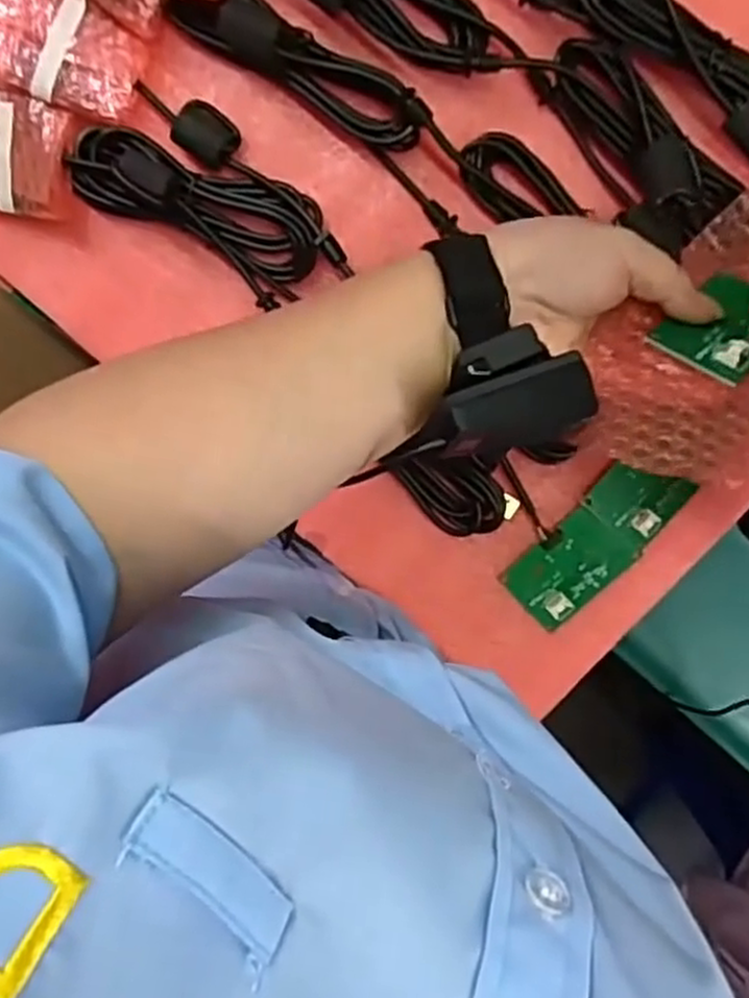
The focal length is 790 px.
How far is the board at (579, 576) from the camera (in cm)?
45.7
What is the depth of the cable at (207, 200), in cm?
42.9
